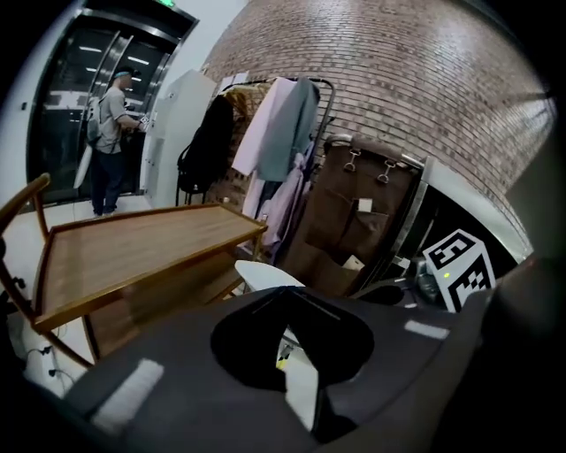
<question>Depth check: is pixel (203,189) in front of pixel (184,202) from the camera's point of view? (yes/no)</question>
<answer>yes</answer>
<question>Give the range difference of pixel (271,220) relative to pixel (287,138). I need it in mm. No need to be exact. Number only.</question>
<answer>150</answer>
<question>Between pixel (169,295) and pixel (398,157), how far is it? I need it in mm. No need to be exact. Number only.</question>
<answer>825</answer>
